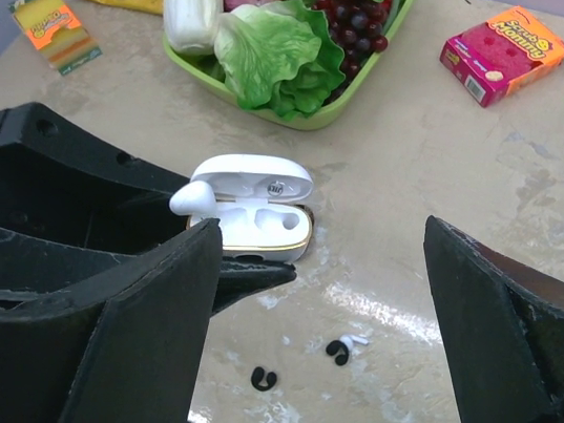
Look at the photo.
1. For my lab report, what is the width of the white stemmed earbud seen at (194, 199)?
Maybe 2 cm.
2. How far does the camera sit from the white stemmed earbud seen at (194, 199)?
It's roughly 17 cm from the lens.
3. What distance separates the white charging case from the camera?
Estimated at 18 cm.
